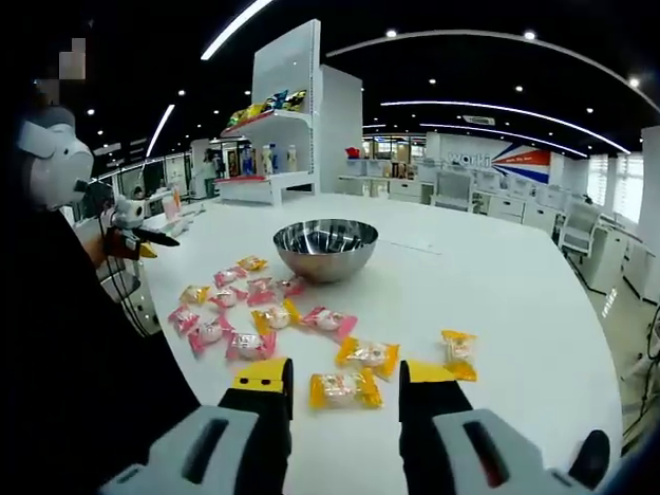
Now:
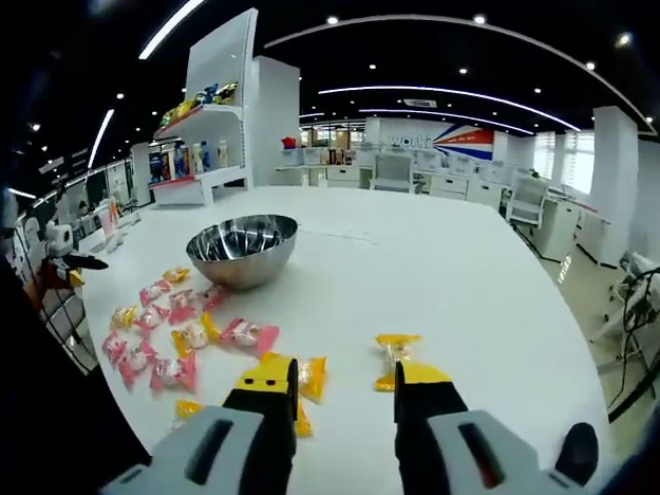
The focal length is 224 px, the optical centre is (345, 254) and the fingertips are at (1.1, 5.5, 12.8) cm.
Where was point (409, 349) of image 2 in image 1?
[467, 345]
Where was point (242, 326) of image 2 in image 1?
[325, 313]
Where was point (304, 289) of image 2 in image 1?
[379, 289]
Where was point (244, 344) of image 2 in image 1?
[325, 328]
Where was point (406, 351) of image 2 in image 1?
[465, 347]
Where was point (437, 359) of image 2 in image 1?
[487, 359]
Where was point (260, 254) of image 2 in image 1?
[341, 254]
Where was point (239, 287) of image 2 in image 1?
[318, 280]
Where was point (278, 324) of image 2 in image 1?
[356, 315]
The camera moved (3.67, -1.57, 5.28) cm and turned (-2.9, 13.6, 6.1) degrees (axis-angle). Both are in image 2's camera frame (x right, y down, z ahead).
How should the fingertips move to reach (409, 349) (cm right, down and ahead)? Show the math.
Match in image 1: (467, 345)
Lens distortion: too large to triangulate
Depth ≈ 22.8 cm
Right of the camera ≈ 7.2 cm
Down from the camera ≈ 10.7 cm
From the fingertips = (right, down, depth) − fingertips = (7.2, 10.7, 22.8) − (1.1, 5.5, 12.8) = (6.1, 5.2, 10.0) cm
Is that point where the fingertips would close? no
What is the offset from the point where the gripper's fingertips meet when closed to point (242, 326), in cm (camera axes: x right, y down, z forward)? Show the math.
Match in image 1: (325, 313)
Lens distortion: too large to triangulate
Depth ≈ 25.3 cm
Right of the camera ≈ -13.1 cm
Down from the camera ≈ 9.2 cm
From the fingertips = (right, down, depth) − fingertips = (-13.1, 9.2, 25.3) − (1.1, 5.5, 12.8) = (-14.2, 3.7, 12.5) cm
Is that point where the fingertips would close? no
